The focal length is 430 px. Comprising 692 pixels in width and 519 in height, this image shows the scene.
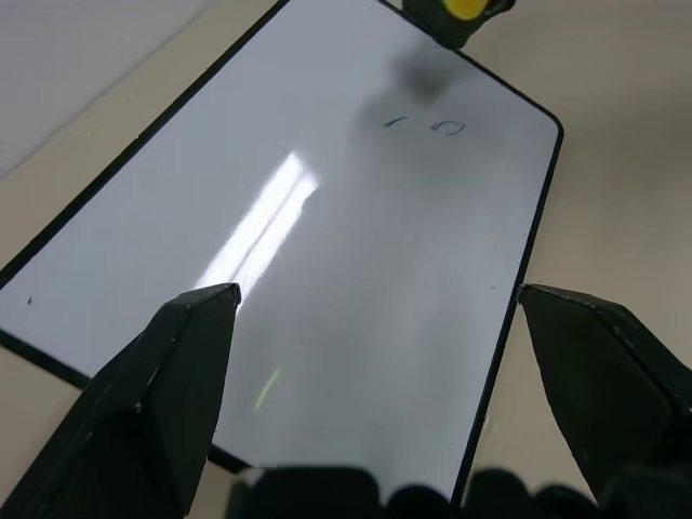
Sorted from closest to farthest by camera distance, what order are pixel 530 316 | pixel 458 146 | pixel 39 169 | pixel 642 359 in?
pixel 642 359 < pixel 530 316 < pixel 39 169 < pixel 458 146

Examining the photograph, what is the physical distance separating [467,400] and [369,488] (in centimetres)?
14.3

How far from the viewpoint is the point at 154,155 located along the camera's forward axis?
7.67 inches

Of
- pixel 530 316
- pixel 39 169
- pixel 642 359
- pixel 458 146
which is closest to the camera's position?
pixel 642 359

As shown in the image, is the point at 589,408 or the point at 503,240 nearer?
the point at 589,408

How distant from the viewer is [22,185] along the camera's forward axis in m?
0.17

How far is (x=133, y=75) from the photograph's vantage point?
0.22 meters

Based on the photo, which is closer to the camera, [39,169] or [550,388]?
[550,388]

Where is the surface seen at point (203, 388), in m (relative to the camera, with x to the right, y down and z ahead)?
(-0.026, 0.024, 0.080)

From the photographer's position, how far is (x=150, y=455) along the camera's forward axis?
0.06 meters

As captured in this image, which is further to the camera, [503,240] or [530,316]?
[503,240]

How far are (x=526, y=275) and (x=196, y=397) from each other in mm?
196

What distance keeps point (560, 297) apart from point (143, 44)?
24.2 cm

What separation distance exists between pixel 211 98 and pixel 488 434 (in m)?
0.21

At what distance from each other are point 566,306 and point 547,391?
0.02 m

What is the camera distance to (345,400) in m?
0.17

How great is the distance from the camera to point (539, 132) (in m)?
0.28

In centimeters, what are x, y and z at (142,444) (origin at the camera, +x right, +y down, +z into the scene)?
(-3.0, 2.7, 6.2)

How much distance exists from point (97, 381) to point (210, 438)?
0.03 meters

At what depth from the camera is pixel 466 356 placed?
196 mm

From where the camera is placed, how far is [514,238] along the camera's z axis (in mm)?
238

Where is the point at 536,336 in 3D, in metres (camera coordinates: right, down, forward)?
(0.043, 0.017, 0.097)

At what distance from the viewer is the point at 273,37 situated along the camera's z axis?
0.24 metres
